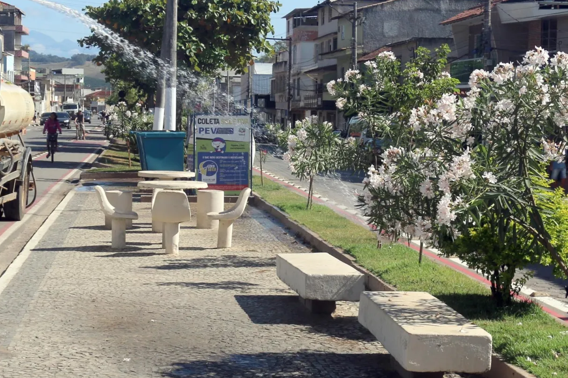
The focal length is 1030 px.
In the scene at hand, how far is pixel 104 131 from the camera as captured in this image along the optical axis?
58.3 meters

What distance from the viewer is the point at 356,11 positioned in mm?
63398

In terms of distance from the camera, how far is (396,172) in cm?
889

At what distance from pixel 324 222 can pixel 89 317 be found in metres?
8.48

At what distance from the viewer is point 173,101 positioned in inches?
1098

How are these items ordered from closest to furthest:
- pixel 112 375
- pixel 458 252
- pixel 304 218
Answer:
pixel 112 375 < pixel 458 252 < pixel 304 218

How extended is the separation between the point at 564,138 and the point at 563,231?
5.23ft

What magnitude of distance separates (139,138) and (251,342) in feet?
50.0

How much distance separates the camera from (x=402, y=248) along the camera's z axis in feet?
46.0

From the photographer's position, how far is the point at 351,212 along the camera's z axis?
20.7 metres

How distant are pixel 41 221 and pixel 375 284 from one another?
29.2ft

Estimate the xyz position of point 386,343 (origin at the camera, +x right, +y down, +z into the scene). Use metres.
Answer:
(0.74, 1.12, 7.49)

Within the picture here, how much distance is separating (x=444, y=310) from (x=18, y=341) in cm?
343

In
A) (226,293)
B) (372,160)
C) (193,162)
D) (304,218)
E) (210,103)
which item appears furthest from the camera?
(210,103)

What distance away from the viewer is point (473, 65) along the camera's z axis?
40422 millimetres

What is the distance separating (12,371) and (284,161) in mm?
39098

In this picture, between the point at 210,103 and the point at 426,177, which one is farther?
the point at 210,103

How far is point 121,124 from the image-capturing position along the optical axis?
44.4m

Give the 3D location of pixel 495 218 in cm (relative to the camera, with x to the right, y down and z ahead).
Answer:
(169, 24, 834)

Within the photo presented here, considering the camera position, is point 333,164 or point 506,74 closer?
point 506,74

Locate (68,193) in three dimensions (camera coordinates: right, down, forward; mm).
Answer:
(-5126, 111, 24411)

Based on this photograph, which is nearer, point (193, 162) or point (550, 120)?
point (550, 120)

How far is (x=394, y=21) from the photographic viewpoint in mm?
65490
